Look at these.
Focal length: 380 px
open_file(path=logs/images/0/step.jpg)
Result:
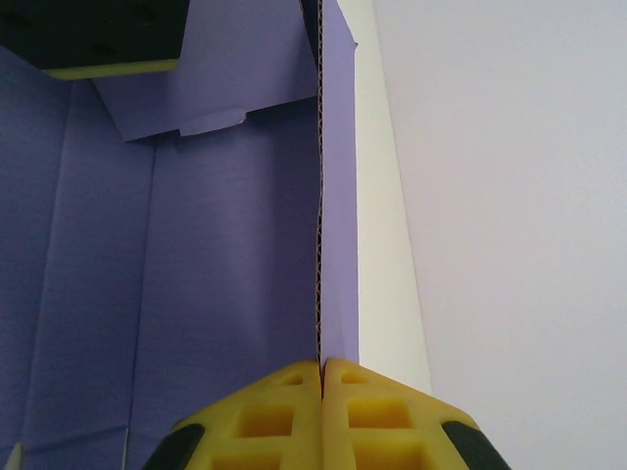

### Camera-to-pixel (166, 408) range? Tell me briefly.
About 148 mm from the camera.

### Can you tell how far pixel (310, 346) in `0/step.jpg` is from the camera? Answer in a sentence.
Its depth is about 132 mm.

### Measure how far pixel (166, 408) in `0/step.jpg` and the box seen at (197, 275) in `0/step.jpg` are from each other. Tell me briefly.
About 53 mm, straight-line.

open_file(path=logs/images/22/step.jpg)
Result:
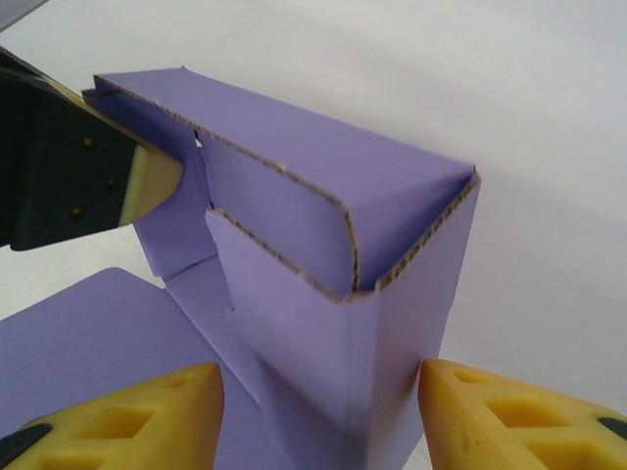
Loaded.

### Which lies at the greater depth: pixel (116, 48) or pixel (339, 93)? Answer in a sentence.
Pixel (116, 48) is more distant.

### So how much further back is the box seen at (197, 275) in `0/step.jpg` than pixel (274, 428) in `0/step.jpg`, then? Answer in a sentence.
The box seen at (197, 275) in `0/step.jpg` is farther by 81 mm.

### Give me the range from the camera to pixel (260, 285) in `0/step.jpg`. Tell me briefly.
Roughly 142 mm.

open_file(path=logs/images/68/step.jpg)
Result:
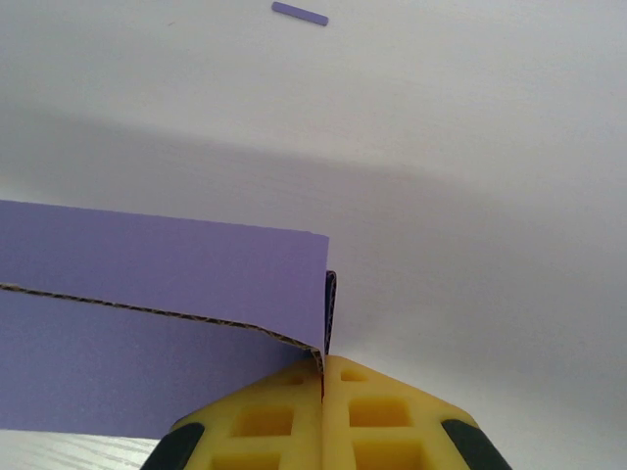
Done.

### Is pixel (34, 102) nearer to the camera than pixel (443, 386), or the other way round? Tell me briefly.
pixel (443, 386)

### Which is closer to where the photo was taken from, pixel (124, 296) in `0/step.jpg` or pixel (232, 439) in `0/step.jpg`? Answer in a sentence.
I'd say pixel (232, 439) in `0/step.jpg`.

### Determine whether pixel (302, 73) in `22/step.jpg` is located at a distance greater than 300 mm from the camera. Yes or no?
Yes.

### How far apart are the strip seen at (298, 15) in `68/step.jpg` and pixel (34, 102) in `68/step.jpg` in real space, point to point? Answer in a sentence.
I get 162 mm.

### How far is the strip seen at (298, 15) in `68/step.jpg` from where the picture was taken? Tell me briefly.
Somewhere near 230 mm.

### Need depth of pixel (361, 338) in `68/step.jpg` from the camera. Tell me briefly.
192 mm.

